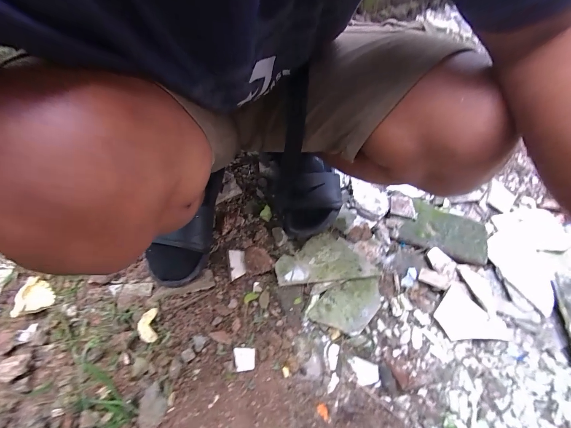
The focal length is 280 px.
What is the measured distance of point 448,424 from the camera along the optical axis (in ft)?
1.303

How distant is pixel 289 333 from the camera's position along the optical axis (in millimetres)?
469

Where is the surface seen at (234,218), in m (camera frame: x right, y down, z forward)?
(-0.105, 0.009, 0.568)

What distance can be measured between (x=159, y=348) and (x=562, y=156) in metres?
0.517

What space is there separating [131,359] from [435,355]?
475mm

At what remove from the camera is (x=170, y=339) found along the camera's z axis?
444mm

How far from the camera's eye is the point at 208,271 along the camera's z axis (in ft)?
1.620

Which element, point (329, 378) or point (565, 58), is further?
point (329, 378)

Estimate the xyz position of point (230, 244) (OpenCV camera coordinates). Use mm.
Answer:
(-109, 60, 551)

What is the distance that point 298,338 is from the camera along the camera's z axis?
0.470 meters

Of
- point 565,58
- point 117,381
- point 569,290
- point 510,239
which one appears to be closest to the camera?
point 565,58

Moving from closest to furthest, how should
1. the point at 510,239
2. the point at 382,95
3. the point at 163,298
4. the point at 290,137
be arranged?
the point at 382,95 → the point at 290,137 → the point at 163,298 → the point at 510,239

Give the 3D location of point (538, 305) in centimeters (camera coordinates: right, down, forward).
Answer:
(46.5, 16.7, 50.9)

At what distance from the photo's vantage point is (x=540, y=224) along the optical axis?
2.019 ft

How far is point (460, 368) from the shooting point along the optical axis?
17.19 inches

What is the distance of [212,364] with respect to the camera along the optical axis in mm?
429

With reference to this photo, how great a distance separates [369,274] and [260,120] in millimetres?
323

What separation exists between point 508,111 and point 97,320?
58.4cm

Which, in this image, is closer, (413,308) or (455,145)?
(455,145)

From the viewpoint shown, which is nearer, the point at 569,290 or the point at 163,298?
the point at 163,298

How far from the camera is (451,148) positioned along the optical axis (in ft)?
0.777

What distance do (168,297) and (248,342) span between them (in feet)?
0.507

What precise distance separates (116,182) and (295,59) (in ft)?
0.804
